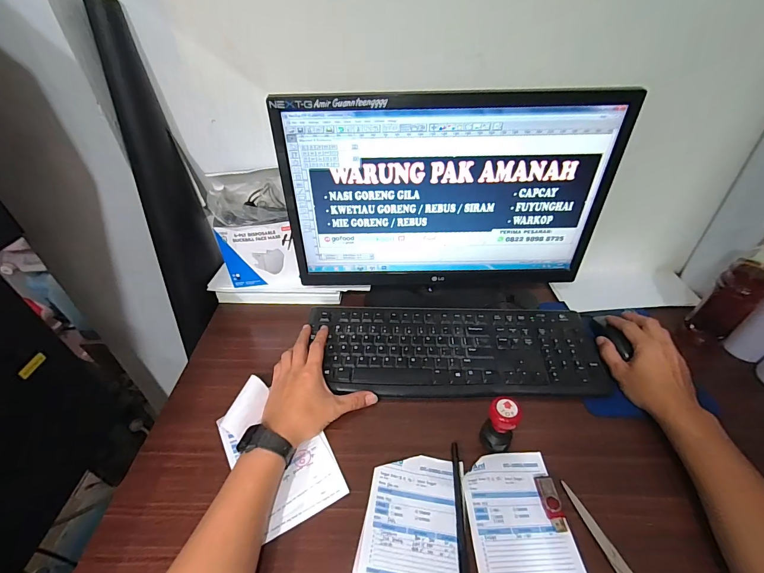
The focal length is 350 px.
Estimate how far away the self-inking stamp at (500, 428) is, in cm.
40.9
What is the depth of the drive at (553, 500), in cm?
37.8
